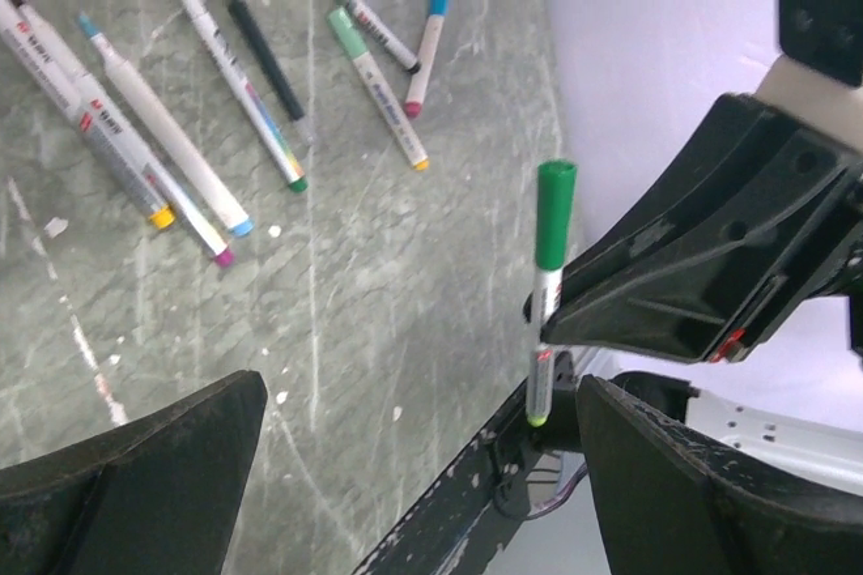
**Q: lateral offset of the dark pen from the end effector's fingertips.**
0.083m left, roughly.

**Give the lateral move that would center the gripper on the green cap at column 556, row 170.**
Roughly 0.041m right for the green cap at column 556, row 170.

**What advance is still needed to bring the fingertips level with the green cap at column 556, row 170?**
The green cap at column 556, row 170 is 0.066m ahead.

